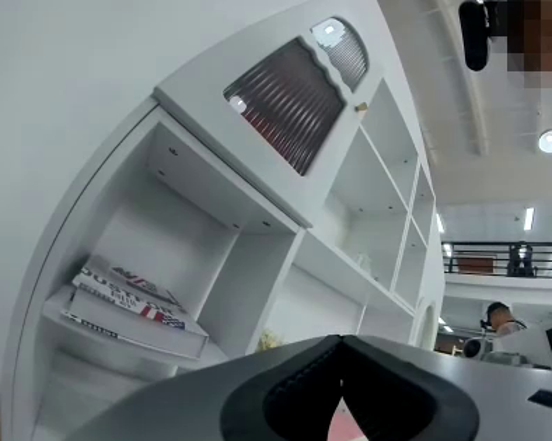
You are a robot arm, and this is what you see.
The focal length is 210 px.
the spot at (332,307) depth from viewpoint: 76.6 cm
the spot at (301,203) depth from viewpoint: 35.7 cm
the spot at (376,121)/the spot at (325,126) farther from lens: the spot at (376,121)
distance the spot at (301,203) to the spot at (247,74): 22.8 cm
nearer of the spot at (247,282) and the spot at (296,328): the spot at (247,282)
the spot at (247,74) z distance from camera: 31.1 cm
